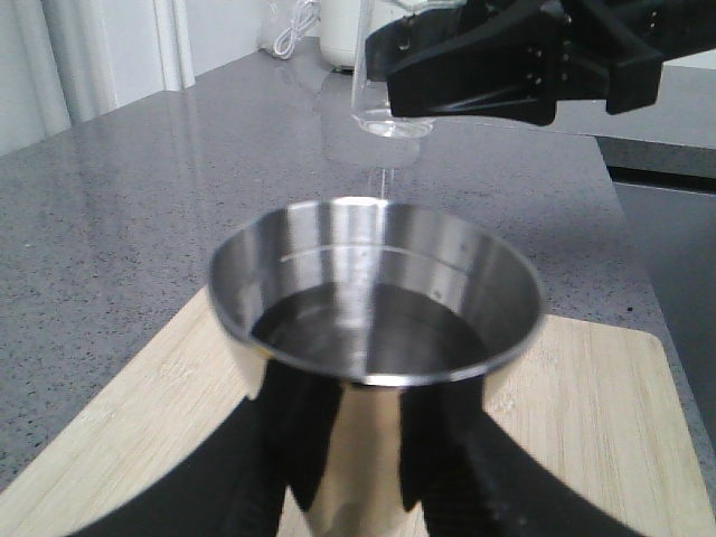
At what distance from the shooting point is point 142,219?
0.47m

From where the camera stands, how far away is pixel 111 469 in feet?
0.77

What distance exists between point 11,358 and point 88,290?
73mm

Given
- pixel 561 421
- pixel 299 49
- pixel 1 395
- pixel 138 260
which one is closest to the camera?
pixel 561 421

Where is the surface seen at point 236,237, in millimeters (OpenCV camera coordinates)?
(-19, -1, 85)

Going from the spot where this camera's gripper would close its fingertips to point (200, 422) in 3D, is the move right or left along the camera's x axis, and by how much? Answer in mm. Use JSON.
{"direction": "left", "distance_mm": 73}

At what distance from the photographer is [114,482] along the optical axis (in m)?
0.23

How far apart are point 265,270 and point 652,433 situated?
0.802ft

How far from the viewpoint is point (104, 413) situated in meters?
0.26

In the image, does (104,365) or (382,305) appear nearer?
(382,305)

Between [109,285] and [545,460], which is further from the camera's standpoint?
[109,285]

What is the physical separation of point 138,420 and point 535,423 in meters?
0.19

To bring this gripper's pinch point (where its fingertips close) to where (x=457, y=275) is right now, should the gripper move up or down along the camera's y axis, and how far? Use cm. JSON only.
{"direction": "up", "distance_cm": 2.8}

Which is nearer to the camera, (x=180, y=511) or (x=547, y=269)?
(x=180, y=511)

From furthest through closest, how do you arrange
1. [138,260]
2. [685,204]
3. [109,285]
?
[685,204] > [138,260] > [109,285]

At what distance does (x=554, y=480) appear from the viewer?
0.07 metres

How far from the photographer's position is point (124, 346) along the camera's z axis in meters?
0.33

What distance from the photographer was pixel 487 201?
0.54 metres

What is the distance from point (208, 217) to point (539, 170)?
36.6 centimetres

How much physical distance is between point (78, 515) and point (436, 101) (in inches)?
8.74

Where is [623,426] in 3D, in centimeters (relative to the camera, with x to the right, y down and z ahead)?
(12.6, 8.6, 26.6)

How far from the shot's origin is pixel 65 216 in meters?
0.47

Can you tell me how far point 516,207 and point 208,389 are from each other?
0.36m

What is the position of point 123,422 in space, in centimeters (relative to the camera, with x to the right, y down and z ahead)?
(-10.8, 8.1, 25.5)

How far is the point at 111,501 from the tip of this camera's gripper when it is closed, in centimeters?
15.8

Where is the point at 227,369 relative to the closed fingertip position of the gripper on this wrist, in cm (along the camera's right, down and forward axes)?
(-6.8, 3.2, 17.2)

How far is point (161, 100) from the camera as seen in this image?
0.80 metres
